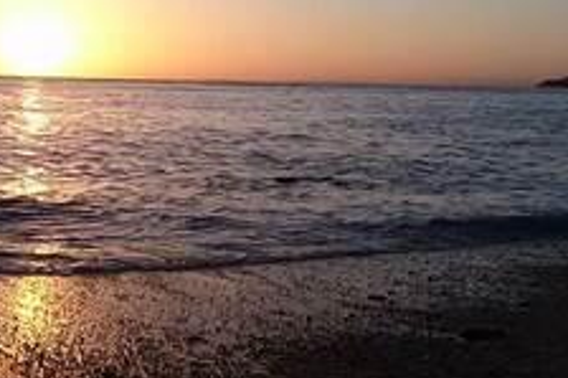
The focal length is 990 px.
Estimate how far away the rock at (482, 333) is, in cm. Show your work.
Opposite edges: (458, 335), (505, 331)
Actual span ≈ 36.4 cm
Apparent span = sqrt((505 - 458)^2 + (335 - 331)^2) = 47 px
Distance = focal length * actual span / apparent span = 990 * 36.4 / 47 = 766.7 cm
